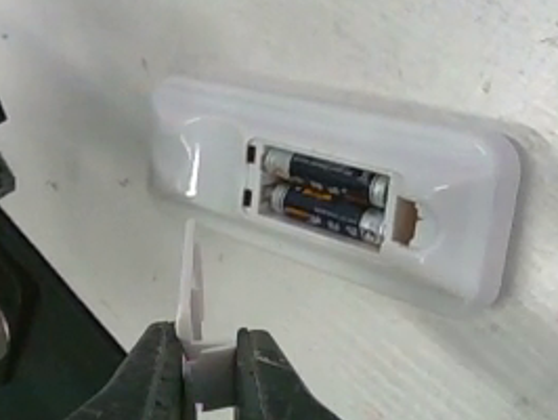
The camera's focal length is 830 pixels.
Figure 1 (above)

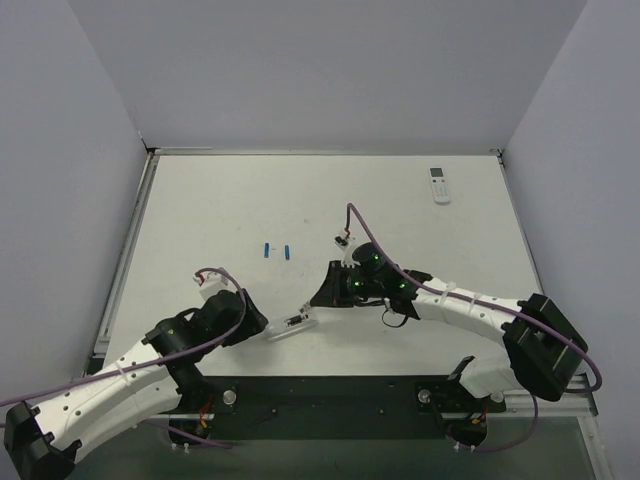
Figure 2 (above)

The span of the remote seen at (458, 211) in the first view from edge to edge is 47 mm.
